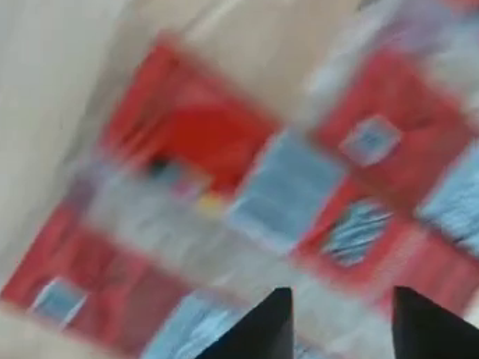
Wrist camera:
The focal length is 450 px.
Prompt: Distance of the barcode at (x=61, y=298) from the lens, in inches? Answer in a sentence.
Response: Along the camera's viewing axis, the barcode at (x=61, y=298) is 6.0 inches out.

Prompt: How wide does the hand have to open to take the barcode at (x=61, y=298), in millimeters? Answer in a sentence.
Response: The physical width of the barcode at (x=61, y=298) comes out to 14 millimeters.

